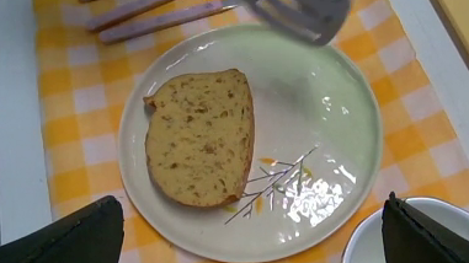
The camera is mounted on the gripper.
Operator: Relative to the plate seen at (316, 155), is the camera's pointing error a rightward one?
Robot: No
Operator: To move the plate seen at (316, 155) farther from the middle of the picture, which way would it have to go, left or right?
Robot: Right
